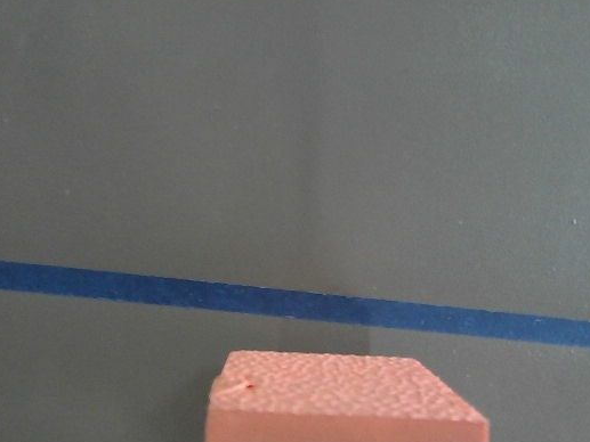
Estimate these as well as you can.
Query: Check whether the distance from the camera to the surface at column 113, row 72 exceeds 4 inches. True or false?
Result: true
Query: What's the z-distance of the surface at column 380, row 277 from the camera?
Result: 7.8 inches
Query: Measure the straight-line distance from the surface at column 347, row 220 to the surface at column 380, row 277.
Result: 1.0 inches
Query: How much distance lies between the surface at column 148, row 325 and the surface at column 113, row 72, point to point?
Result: 3.7 inches
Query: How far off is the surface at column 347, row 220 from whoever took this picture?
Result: 7.8 inches
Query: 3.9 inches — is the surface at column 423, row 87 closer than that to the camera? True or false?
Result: false
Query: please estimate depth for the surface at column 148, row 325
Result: 7.4 inches
